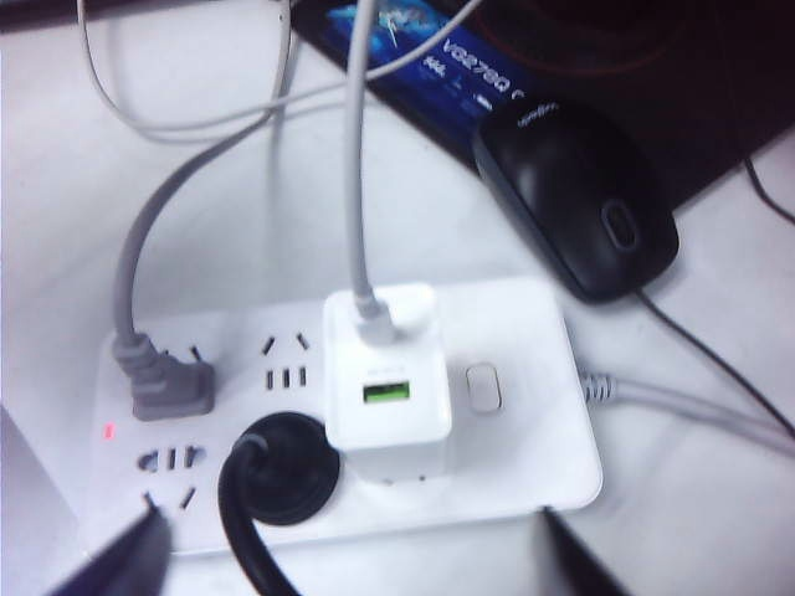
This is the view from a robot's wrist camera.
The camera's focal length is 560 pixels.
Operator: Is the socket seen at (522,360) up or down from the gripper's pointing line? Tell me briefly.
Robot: Go down.
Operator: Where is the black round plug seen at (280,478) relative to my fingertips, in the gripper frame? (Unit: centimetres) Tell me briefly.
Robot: It's 3.4 cm left, 6.8 cm down and 6.6 cm forward.
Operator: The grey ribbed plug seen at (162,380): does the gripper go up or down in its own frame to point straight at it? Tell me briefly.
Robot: The gripper should go down.
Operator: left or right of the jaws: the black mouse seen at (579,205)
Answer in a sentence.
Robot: For alignment with the black mouse seen at (579,205), the direction of travel is right.
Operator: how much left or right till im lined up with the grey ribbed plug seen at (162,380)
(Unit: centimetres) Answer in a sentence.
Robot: The left-right offset of the grey ribbed plug seen at (162,380) with respect to the end effector is 7.8 cm left.
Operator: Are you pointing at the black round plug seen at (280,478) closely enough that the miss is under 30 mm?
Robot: No.
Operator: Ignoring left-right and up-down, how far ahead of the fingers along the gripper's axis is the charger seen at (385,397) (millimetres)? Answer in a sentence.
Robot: For the fingertips to be even with the charger seen at (385,397), the arm must advance 50 mm.
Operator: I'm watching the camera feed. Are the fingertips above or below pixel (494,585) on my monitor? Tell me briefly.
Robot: The fingertips appear above pixel (494,585) in the camera image.
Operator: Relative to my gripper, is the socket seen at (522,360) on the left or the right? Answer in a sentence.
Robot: With respect to the fingers, the socket seen at (522,360) is located on the right.
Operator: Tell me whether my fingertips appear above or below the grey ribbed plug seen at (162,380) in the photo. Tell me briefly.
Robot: The fingertips appear below the grey ribbed plug seen at (162,380) in the photo.
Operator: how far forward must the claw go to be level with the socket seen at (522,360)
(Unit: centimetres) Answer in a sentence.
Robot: Projected onto the approach axis, the distance from the fingertips to the socket seen at (522,360) comes to 11.3 cm.
